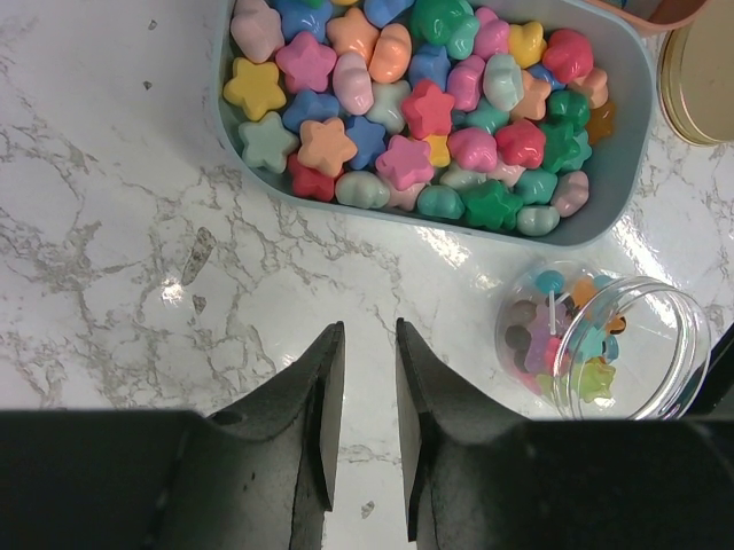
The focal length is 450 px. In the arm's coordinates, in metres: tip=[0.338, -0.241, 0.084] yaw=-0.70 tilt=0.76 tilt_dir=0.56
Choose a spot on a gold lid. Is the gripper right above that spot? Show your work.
Gold lid: at (696, 56)
Spot straight below the gripper: (328, 291)
Gap right in the image ≈ 0.205 m
Gap up in the image ≈ 0.122 m
Image right, in the arm's axes = (cos(yaw), sin(yaw)) = (cos(-0.70), sin(-0.70)) = (0.765, -0.644)
Image up, in the arm's axes = (-sin(yaw), cos(yaw)) = (0.644, 0.765)
Move = gap right × image right + gap up × image up = 0.205 × (0.765, -0.644) + 0.122 × (0.644, 0.765) = (0.235, -0.039) m
Goal = tip + move = (0.338, -0.241) + (0.235, -0.039) = (0.573, -0.280) m
Distance to move = √(0.235² + (-0.039)²) = 0.238 m
Lined up (within 0.02 m)? 0.238 ≥ 0.02, so no
